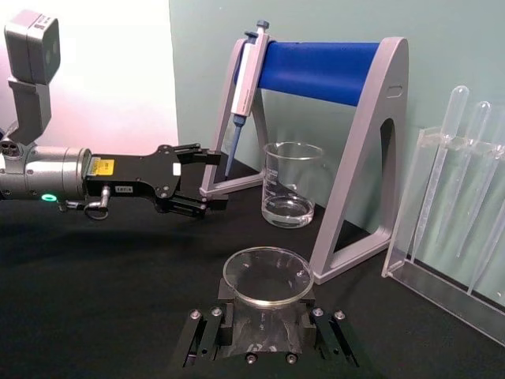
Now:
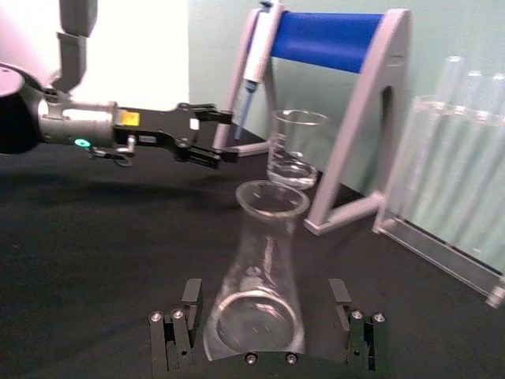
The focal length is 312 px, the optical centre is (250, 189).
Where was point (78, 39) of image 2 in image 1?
[35, 88]
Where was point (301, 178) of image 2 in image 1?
[298, 215]
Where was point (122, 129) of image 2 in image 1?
[95, 180]
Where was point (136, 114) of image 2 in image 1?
[111, 162]
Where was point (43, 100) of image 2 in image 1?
[1, 154]
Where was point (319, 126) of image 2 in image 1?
[315, 159]
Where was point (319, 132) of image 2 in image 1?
[314, 163]
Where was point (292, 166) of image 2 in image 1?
[287, 202]
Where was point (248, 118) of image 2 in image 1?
[238, 151]
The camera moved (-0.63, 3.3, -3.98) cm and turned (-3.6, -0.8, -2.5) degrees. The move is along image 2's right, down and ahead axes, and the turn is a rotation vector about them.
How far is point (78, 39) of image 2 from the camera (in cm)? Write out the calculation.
In image 1: (35, 88)
Lens distortion: small
Corrected for the turn = (35, 88) rotated by (3.6, 0.8, 2.5) degrees = (41, 58)
Parallax in x = 41 - 78 = -37 px
Pixels from centre = 41 - 250 = -209 px
Depth = (focal length * move right - pixels from centre * move ahead) / parallax = (312 * (-0.63) - (-209) * (-3.98)) / (-37) = (-196.56 - 831.82) / (-37) = -1028.38 / (-37) = 27.8 cm
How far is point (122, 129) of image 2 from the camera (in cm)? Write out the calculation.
In image 1: (95, 180)
Lens distortion: small
Corrected for the turn = (95, 180) rotated by (3.6, 0.8, 2.5) degrees = (101, 154)
Parallax in y = 154 - 129 = 25 px
Pixels from centre = 154 - 189 = -35 px
Depth = (focal length * move down - pixels from centre * move ahead) / parallax = (312 * 3.3 - (-35) * (-3.98)) / 25 = (1029.6 - 139.3) / 25 = 890.3 / 25 = 35.6 cm
